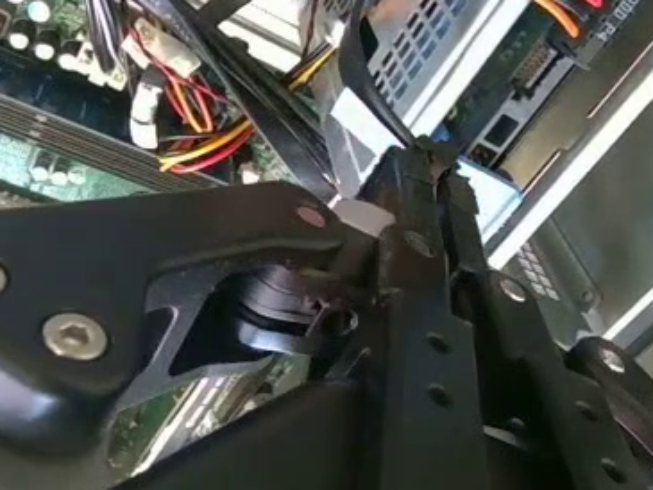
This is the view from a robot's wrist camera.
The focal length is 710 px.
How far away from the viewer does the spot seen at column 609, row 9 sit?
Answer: about 6 inches
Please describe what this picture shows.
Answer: A black robotic gripper reaches into what looks like an open computer case, with circuit boards, coloured wires and metal panels around it.
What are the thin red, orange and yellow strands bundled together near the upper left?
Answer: Electrical wires
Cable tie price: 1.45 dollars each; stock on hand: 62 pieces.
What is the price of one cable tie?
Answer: 1.45 dollars
